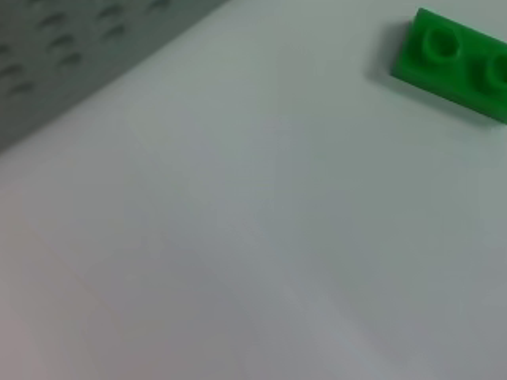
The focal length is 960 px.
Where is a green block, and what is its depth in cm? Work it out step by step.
Position in the image: (466, 64)
Opposite edges: (451, 101), (480, 32)
Apparent span = √((480 - 451)² + (101 - 32)²) = 75 px
Real span ≈ 1.8 cm
Depth = focal length × real span / apparent span = 960 × 1.8 / 75 = 23.0 cm
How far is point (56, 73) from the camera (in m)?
0.18
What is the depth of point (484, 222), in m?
0.23
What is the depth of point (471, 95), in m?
0.22
